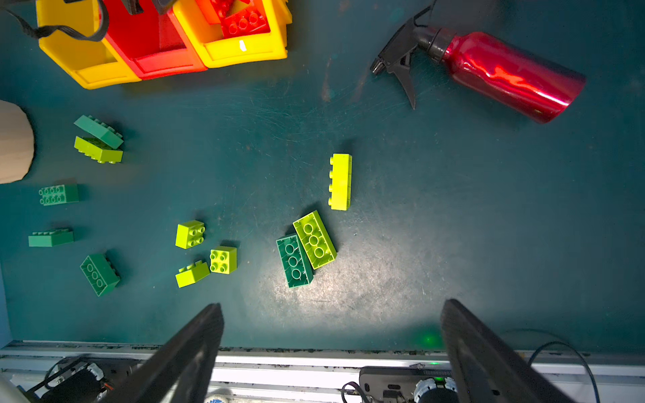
### Sorting the red spray bottle at (x=531, y=84) and the short lime brick at (x=310, y=227) by pixel row counted from the top, largest first, which ends up first in the list: the red spray bottle at (x=531, y=84) or the short lime brick at (x=310, y=227)?
The short lime brick.

### After a 180-degree roll of the camera about its lens axis, is the red spray bottle at (x=531, y=84) pictured to the left or right of the short lime brick at (x=310, y=227)?
Left.

### Is nudging the red spray bottle at (x=531, y=84) to the right in the camera frame the way to close the gap between it and the gripper?
No.

### If you were aiming the camera, would you swing it left or right to put the red container at (x=146, y=37) dead centre?
Left.

